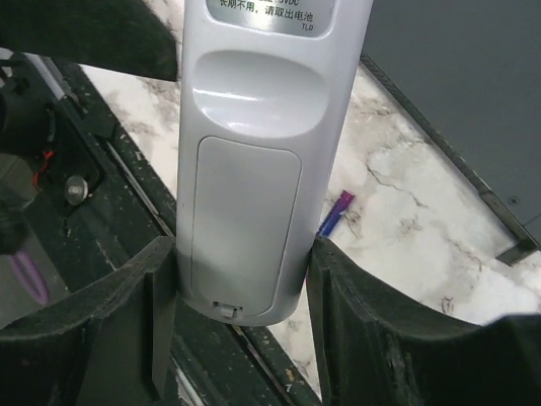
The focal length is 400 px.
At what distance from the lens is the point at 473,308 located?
0.281 metres

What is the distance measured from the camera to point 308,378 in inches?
12.65

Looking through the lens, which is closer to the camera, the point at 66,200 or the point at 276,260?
the point at 276,260

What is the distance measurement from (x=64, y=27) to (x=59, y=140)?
1.095ft

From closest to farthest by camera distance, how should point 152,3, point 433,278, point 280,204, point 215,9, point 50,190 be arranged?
point 215,9
point 280,204
point 433,278
point 152,3
point 50,190

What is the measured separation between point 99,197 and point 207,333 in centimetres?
17.4

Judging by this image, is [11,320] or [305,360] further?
[11,320]

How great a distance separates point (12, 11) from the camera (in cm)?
11.8

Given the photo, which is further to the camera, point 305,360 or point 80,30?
point 305,360

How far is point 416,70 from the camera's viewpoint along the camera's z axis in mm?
256

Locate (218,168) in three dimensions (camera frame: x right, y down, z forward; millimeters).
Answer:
(-14, -9, 105)

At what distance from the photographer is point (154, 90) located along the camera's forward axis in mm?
378

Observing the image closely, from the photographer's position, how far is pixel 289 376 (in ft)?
1.079

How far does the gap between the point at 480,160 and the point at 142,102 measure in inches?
11.74

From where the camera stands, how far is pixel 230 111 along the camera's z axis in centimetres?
9.7

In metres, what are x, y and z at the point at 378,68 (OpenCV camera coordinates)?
(0.073, -0.091, 0.267)

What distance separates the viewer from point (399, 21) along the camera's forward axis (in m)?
0.260

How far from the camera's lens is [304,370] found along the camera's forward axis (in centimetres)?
32.2

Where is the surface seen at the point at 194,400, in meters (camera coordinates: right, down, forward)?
(-0.068, 0.175, 0.354)

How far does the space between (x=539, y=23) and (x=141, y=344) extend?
0.899 ft

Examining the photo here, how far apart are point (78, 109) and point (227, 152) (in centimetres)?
37.7

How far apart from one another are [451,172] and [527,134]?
2.37 inches

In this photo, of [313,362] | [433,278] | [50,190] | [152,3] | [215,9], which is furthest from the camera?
[50,190]
